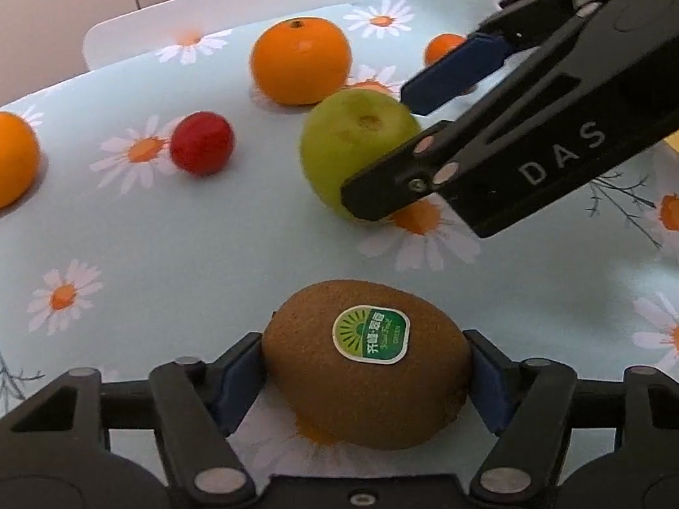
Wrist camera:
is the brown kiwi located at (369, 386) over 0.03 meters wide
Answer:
yes
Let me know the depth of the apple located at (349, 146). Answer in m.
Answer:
approx. 0.178 meters
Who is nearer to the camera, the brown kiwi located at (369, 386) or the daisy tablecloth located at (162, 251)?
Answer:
the brown kiwi
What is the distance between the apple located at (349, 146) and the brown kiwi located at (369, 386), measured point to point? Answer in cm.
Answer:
approx. 9.3 centimeters
